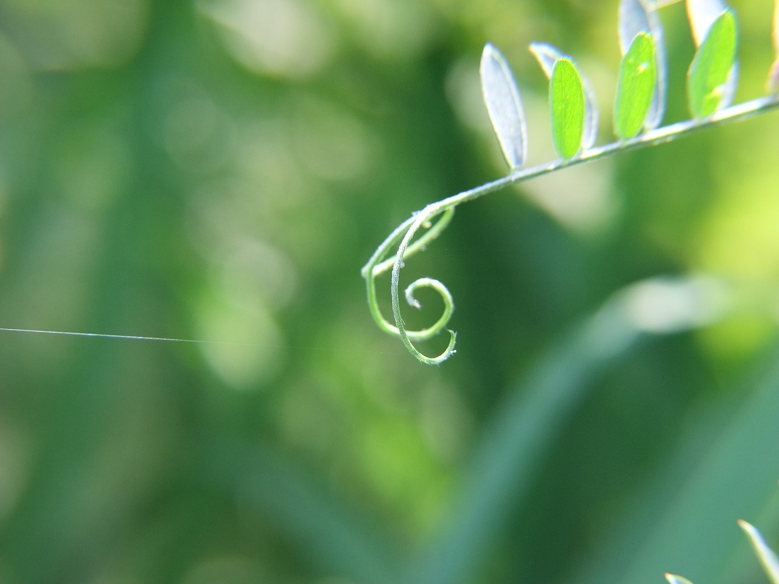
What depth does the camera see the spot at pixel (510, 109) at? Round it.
0.13 m
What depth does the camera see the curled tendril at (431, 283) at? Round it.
0.13 m
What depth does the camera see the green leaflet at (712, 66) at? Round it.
0.14 m
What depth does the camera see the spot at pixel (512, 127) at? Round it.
0.13 m
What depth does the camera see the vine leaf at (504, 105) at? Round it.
0.13 m
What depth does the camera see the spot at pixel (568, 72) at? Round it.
0.13 m
